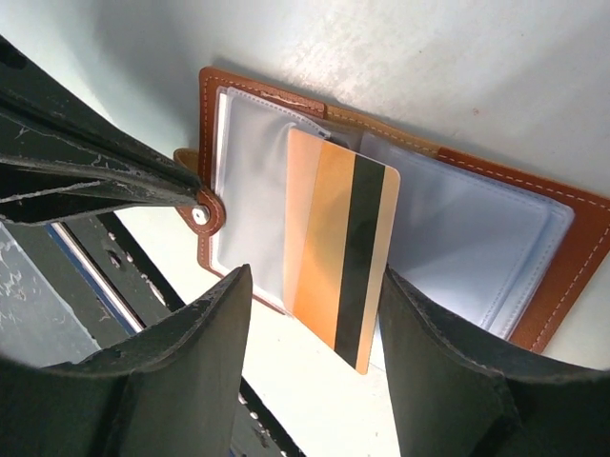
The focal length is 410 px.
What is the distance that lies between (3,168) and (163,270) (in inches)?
4.31

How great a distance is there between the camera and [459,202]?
0.458 ft

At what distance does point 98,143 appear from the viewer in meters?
0.15

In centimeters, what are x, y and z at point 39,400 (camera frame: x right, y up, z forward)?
(-2.6, -1.7, 4.1)

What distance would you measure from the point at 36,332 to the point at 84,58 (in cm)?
31.2

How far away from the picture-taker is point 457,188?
0.453ft

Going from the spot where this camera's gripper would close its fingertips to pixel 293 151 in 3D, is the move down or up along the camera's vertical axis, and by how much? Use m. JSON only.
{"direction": "up", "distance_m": 0.045}

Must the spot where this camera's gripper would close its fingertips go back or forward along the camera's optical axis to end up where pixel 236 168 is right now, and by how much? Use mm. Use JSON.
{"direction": "forward", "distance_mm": 30}

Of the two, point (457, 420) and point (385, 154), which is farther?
point (385, 154)

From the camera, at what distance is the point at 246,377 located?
0.840 ft

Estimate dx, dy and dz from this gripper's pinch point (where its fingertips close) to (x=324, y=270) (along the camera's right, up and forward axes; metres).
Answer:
(0.004, 0.001, 0.006)

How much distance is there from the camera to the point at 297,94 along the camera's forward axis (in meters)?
0.15

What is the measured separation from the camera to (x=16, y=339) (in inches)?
17.72

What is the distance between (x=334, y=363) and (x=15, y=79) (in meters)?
0.18

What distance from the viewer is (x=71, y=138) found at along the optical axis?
148 mm

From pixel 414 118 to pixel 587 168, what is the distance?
0.05 m

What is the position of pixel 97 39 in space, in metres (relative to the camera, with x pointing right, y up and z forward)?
(-0.099, 0.091, 0.198)

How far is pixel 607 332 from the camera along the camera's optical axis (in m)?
0.13

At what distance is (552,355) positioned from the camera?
0.477 ft

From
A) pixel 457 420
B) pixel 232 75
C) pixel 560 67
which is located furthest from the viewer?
pixel 232 75

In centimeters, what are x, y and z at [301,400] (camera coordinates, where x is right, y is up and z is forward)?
(-0.2, -10.0, 23.7)

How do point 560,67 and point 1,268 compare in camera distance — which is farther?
point 1,268

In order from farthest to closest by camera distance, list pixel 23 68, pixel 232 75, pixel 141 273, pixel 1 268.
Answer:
pixel 1 268, pixel 141 273, pixel 232 75, pixel 23 68

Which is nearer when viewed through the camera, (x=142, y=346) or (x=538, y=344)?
(x=142, y=346)

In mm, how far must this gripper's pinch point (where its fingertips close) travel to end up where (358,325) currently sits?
25

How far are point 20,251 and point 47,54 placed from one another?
18.8 cm

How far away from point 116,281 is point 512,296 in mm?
248
